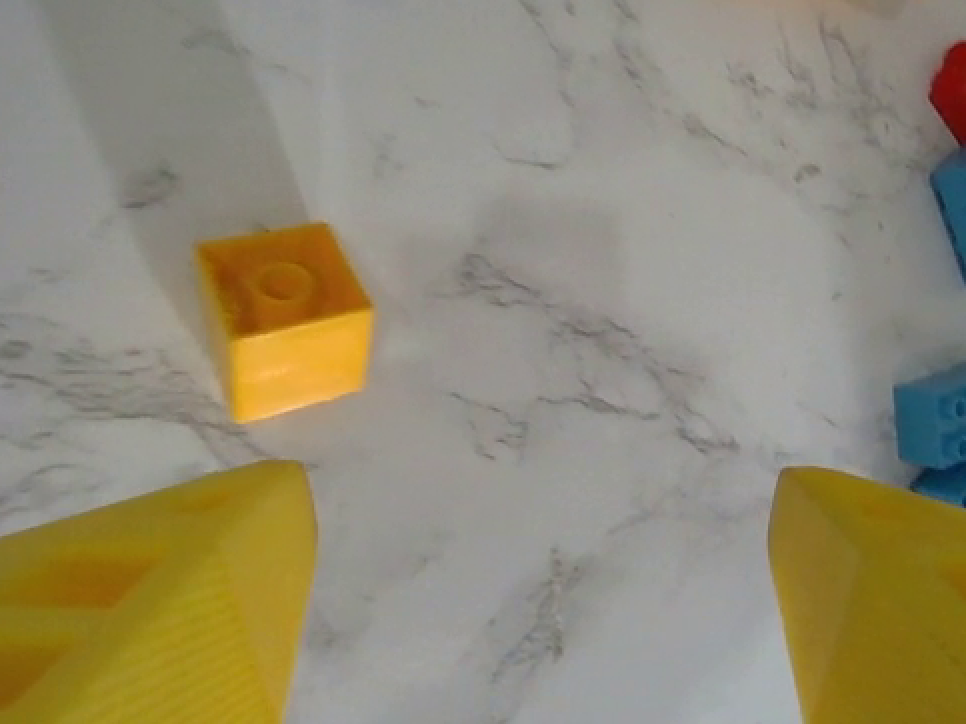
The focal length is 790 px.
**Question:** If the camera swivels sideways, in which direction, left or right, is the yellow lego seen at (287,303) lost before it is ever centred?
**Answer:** right

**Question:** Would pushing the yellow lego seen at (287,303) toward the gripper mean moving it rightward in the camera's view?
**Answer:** yes

